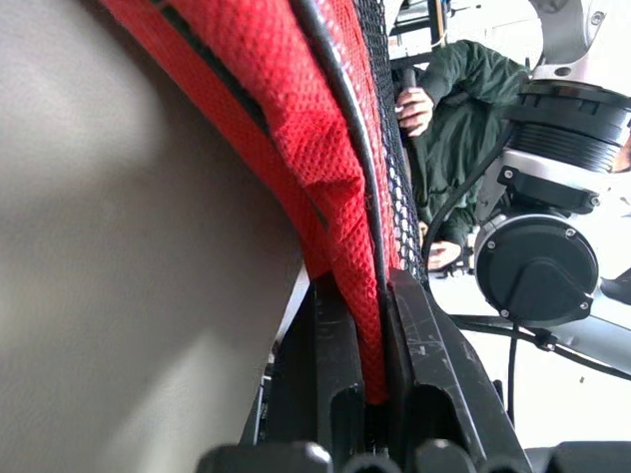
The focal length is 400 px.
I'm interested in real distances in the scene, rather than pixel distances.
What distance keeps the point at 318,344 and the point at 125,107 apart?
6.0 centimetres

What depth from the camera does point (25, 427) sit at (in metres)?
0.07

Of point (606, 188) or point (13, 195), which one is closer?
point (13, 195)

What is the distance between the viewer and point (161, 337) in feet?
0.30

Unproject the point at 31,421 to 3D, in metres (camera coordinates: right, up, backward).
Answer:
(-0.053, -0.035, -0.073)

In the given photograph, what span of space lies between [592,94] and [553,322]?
0.13 metres

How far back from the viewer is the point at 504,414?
0.192 feet

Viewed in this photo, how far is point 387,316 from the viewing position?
0.231 feet

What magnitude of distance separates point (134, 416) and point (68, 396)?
1.7cm

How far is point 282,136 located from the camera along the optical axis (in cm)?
5.7

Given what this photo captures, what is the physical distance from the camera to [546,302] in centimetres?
22.2

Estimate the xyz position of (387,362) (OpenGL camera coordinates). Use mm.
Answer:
(13, -23, -70)

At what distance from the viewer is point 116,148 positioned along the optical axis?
7.7 centimetres

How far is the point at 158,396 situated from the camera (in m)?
0.09

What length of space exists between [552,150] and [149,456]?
8.91 inches

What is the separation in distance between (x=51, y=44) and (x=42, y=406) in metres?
0.07

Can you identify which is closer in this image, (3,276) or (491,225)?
(3,276)

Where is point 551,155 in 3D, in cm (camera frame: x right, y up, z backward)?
(12.7, 4.4, -21.0)

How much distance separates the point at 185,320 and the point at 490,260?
18.6 cm

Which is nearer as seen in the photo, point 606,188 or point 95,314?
point 95,314

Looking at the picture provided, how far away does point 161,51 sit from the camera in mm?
63
